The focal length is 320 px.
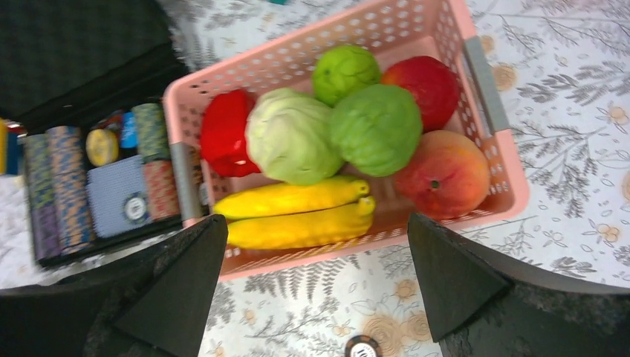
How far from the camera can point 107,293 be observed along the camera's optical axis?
0.068 m

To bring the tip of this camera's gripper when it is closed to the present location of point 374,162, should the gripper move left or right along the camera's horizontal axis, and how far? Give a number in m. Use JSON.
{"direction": "right", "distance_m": 0.042}

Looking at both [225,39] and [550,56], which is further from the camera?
[225,39]

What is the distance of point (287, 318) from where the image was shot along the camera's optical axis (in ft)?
1.194

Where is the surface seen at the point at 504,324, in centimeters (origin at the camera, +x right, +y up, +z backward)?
(4.3, -3.3, -7.3)

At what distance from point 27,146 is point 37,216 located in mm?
102

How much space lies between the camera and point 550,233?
0.983ft

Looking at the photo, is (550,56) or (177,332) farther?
(550,56)

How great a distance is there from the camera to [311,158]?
0.278 m

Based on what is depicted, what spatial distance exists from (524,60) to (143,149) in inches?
16.93

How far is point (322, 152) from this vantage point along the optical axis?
0.280 metres

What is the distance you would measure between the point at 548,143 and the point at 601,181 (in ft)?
0.180

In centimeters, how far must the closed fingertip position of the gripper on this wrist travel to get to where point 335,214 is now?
16.8

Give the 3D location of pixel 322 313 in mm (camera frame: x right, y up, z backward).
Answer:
(5, -144, -353)

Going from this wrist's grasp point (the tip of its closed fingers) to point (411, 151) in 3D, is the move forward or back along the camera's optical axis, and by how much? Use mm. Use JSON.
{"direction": "forward", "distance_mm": 98}

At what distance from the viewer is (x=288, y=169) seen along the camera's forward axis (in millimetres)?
286

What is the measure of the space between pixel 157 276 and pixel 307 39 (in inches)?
10.98

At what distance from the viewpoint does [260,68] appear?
0.338 metres

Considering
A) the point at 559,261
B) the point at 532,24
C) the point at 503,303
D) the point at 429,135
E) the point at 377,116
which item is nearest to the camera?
the point at 503,303

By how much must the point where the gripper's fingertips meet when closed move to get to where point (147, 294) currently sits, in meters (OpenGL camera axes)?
(-0.043, -0.011, 0.067)

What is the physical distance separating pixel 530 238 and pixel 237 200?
29.0 cm

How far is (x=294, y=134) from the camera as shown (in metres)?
0.272

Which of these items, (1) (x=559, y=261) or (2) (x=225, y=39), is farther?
(2) (x=225, y=39)

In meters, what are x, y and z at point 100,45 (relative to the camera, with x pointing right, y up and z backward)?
(-0.267, 0.168, -0.391)

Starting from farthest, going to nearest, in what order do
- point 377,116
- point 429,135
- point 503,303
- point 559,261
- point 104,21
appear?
point 104,21 > point 559,261 > point 429,135 > point 377,116 > point 503,303

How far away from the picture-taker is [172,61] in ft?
1.295

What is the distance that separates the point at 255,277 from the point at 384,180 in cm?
18.8
